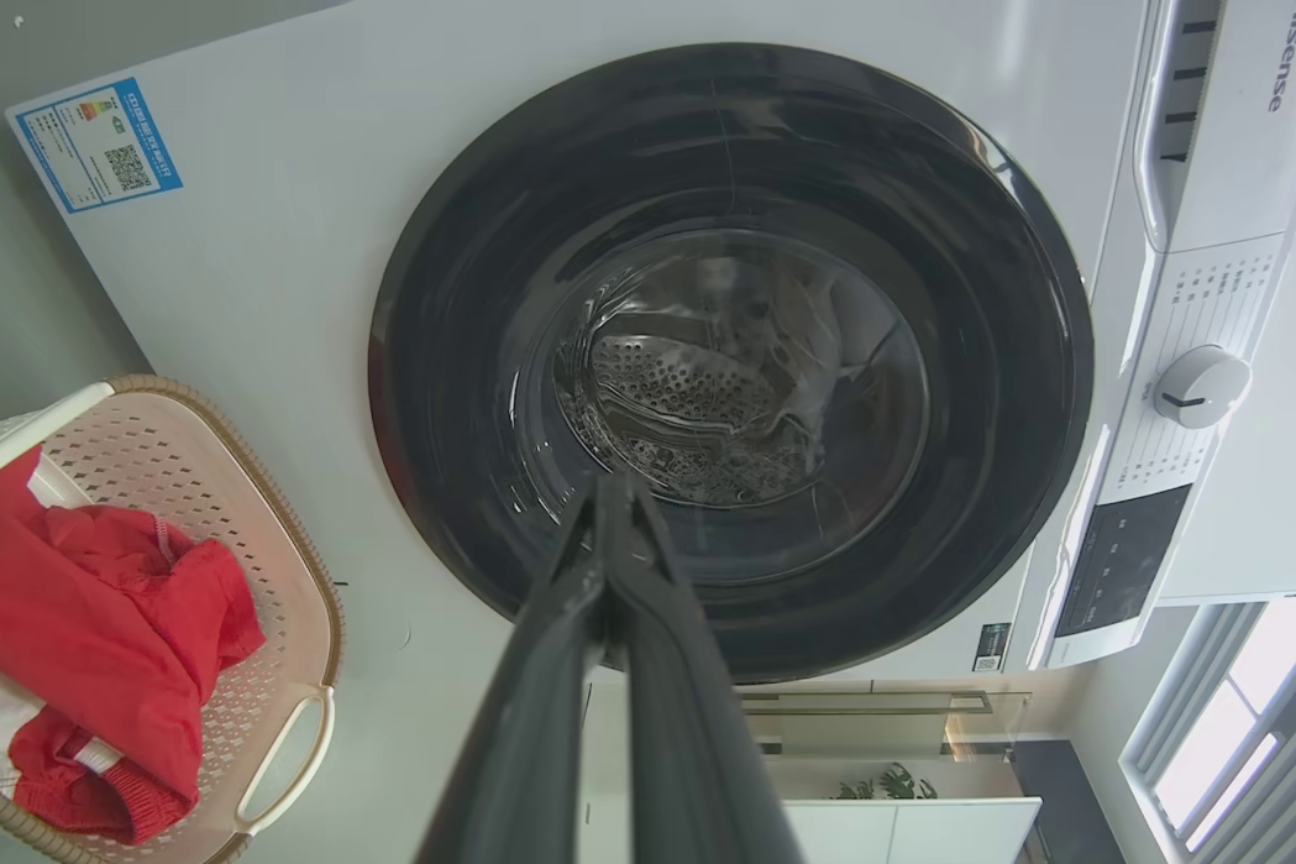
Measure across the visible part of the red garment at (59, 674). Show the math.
Real span ≈ 17.9 cm
Edges: (14, 762), (144, 513)
Apparent span = √((144 − 14)² + (762 − 513)²) = 281 px
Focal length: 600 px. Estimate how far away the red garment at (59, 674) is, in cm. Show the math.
Distance = focal length × real span ÷ apparent span = 600 × 17.9 ÷ 281 = 38.2 cm
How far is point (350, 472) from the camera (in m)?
0.508
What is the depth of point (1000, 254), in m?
0.332
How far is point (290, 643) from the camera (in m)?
0.496
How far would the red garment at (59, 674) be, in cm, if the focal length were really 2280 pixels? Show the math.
Distance = focal length × real span ÷ apparent span = 2280 × 17.9 ÷ 281 = 145.2 cm
